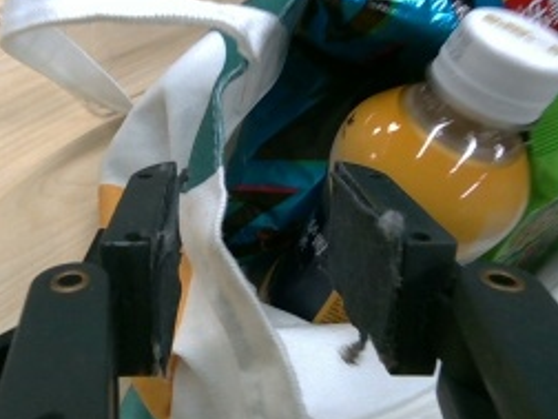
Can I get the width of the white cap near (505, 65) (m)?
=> 0.029 metres
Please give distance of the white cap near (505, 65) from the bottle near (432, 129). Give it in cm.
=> 2.5 centimetres
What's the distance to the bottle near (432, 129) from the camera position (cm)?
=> 13.5 centimetres
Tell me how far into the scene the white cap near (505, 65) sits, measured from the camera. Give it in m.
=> 0.116 metres
